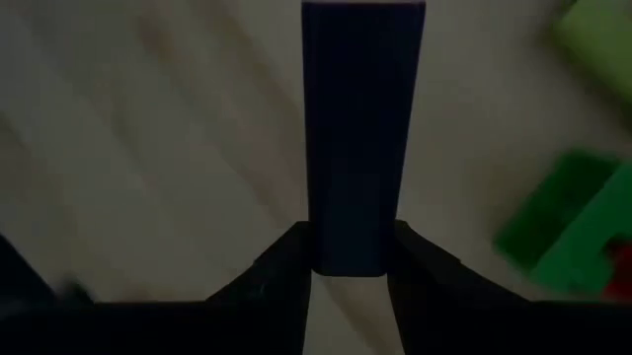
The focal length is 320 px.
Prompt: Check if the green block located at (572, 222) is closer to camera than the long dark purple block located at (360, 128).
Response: No.

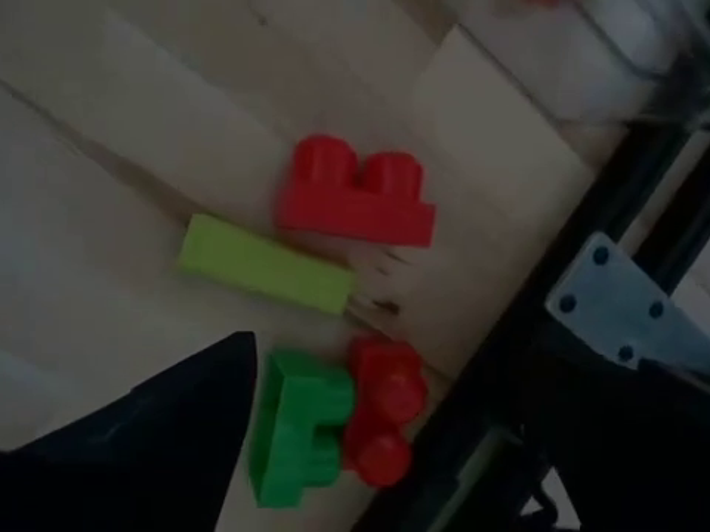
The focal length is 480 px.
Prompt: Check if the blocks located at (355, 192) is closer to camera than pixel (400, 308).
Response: Yes.

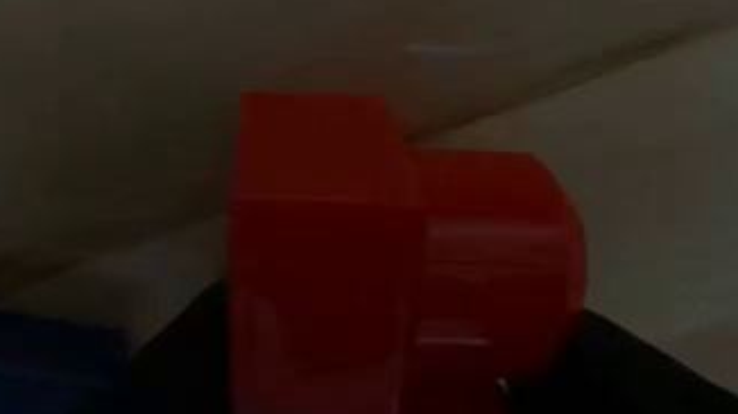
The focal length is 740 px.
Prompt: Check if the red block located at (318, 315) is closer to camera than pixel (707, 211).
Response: Yes.

